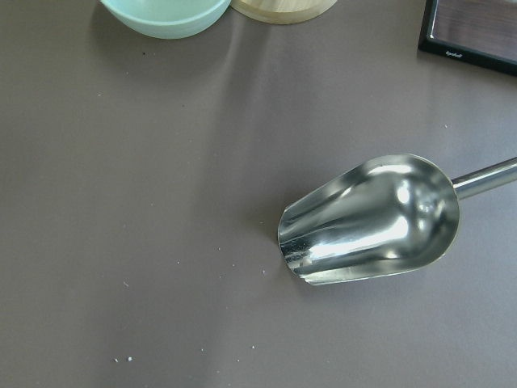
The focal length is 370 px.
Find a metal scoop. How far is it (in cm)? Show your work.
Position in the image: (384, 218)
Opposite edges: (391, 155), (408, 271)
Span in pixels = sqrt((408 - 391)**2 + (271 - 155)**2) = 117 px
Actual span ~ 9.8 cm
Distance from the camera = focal length * actual span / span in pixels = 370 * 9.8 / 117 = 31.0 cm
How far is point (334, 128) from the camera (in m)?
0.358
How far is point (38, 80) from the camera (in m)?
0.347
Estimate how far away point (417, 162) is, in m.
0.308
